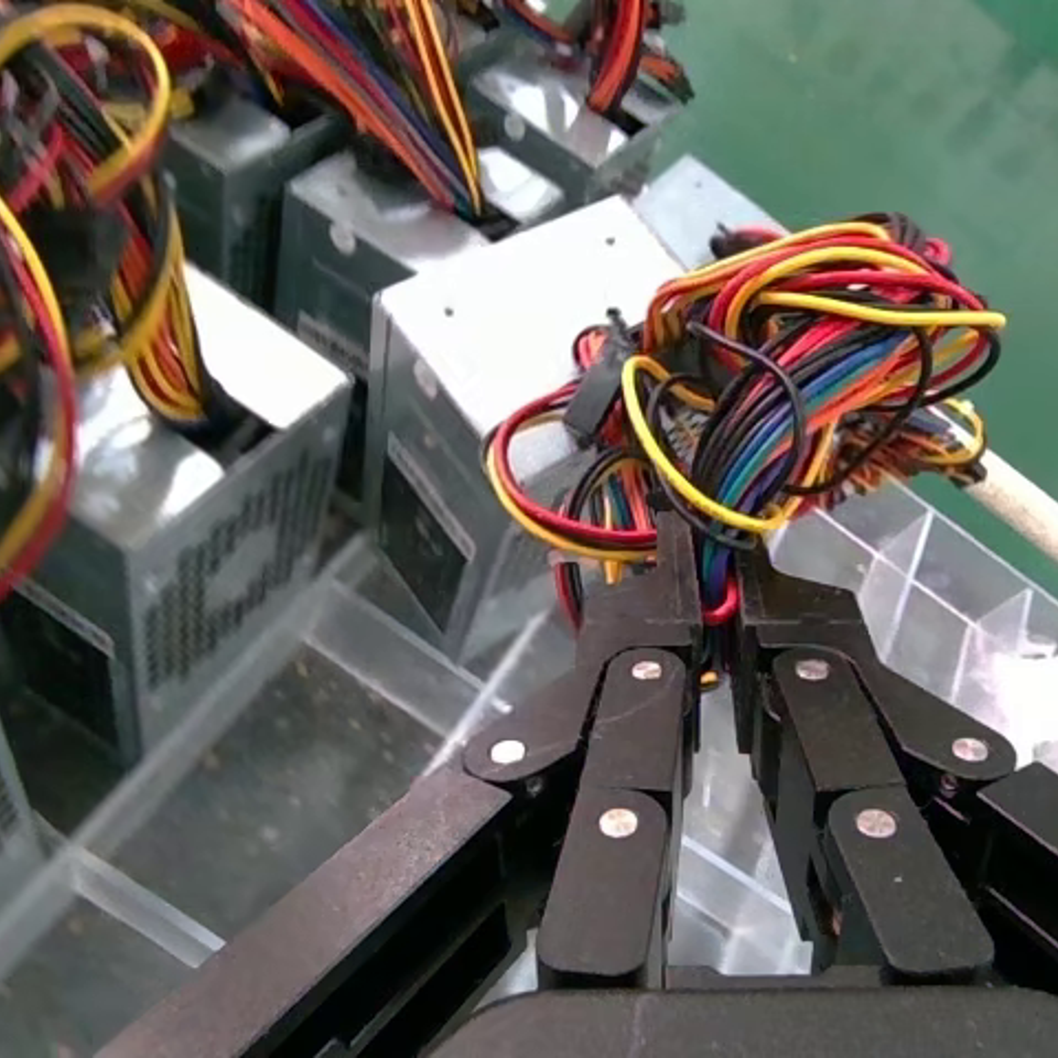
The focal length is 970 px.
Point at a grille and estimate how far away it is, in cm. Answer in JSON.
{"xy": [195, 616], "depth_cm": 28.7}
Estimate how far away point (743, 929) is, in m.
0.411
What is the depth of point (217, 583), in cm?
28.5
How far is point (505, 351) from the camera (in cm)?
30.4
